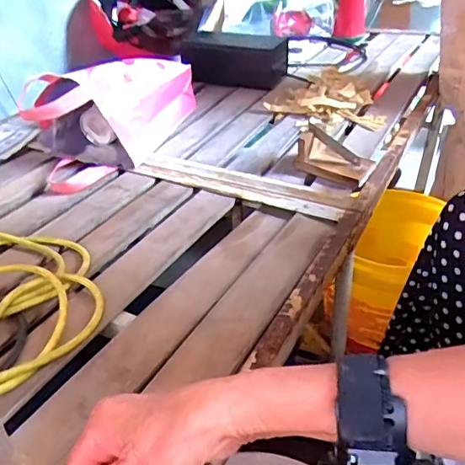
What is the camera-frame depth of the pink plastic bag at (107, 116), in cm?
85.0
